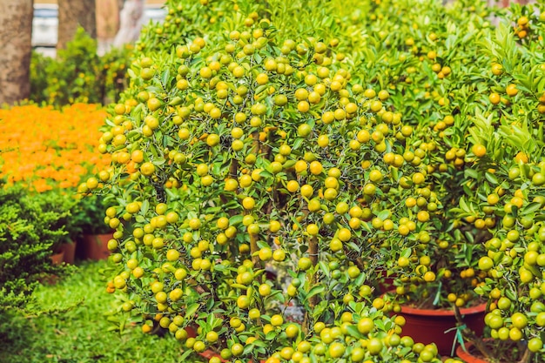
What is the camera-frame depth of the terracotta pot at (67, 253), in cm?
652.0
